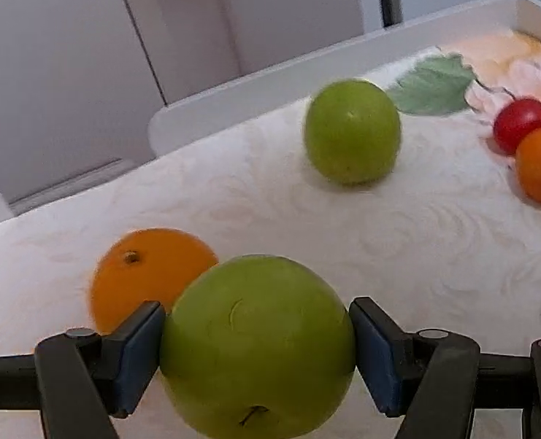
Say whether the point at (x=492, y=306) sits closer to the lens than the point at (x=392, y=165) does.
Yep
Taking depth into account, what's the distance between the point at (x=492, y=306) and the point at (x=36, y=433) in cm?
20.8
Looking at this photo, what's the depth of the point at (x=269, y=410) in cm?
12.5
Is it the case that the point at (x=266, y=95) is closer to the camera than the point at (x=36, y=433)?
Nope
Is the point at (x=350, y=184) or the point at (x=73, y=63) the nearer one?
point at (x=350, y=184)
